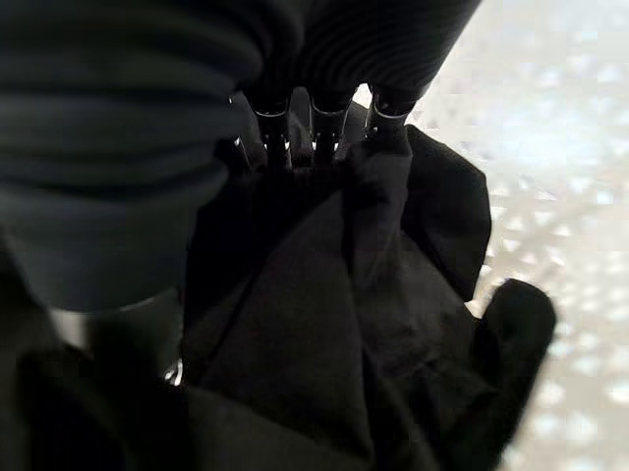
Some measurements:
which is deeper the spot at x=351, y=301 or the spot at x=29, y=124 That's the spot at x=351, y=301.
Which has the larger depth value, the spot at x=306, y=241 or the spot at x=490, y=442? The spot at x=306, y=241 is the farther one.
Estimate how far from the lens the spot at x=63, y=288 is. 6.5 cm or so.
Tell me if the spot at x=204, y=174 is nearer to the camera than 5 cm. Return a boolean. false
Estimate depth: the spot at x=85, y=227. The spot at x=85, y=227 sits about 5.6 cm away.
